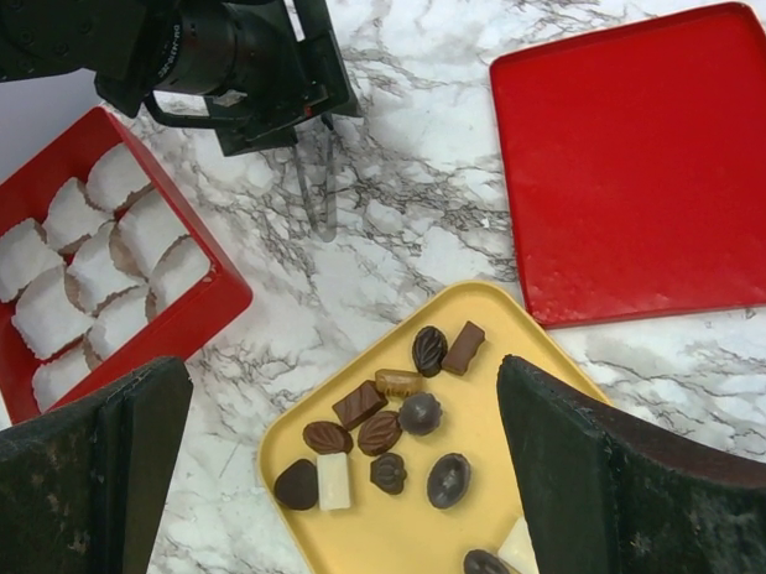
lateral correction for the dark brown oval chocolate at (328, 439): left
lateral correction for the yellow tray at (384, 547): right
camera-to-dark brown oval chocolate at (328, 439) distance: 37.5 cm
end effector approach distance the yellow tray at (384, 547): 2.1 cm
